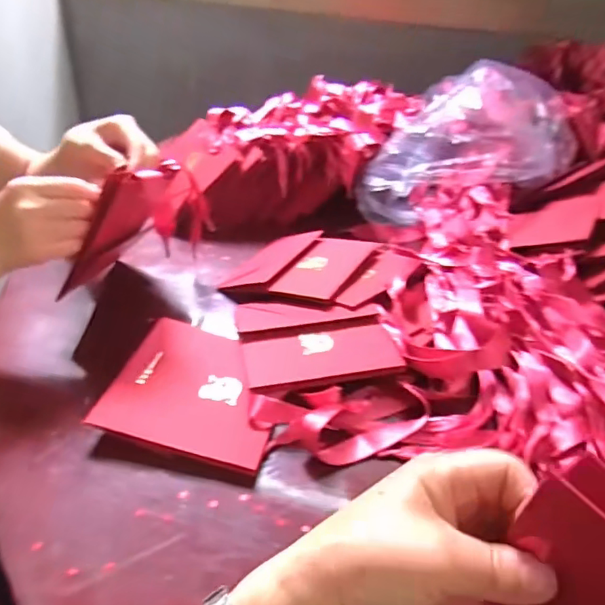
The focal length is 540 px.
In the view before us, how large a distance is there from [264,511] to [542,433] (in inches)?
9.08

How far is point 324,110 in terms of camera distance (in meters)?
0.790

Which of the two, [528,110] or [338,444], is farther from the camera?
[528,110]

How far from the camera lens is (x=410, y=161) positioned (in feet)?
2.266

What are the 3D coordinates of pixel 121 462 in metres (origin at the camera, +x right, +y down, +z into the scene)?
(-0.140, 0.124, 0.417)

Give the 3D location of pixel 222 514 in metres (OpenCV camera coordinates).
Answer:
(-0.058, 0.153, 0.389)

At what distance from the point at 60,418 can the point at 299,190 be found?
426mm

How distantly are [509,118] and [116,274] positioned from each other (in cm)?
62.7

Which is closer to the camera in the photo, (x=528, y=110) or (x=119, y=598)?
(x=119, y=598)

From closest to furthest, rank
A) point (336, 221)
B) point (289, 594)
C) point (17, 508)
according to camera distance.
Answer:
point (289, 594), point (17, 508), point (336, 221)

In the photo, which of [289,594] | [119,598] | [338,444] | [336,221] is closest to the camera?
[289,594]

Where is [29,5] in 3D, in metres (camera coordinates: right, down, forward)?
(-0.609, -0.662, 1.203)

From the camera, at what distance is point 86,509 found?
38.5 cm

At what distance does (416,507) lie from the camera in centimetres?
23.9

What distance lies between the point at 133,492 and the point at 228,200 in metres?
0.423

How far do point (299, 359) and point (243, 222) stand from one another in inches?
11.93

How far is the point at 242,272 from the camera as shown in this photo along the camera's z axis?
0.628 metres

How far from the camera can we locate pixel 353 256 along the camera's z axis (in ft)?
2.030

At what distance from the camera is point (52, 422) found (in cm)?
44.2

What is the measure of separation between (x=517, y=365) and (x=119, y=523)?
0.355 meters

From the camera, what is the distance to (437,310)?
557mm

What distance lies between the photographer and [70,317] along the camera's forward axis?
0.579 meters

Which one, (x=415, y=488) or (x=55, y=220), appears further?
(x=55, y=220)
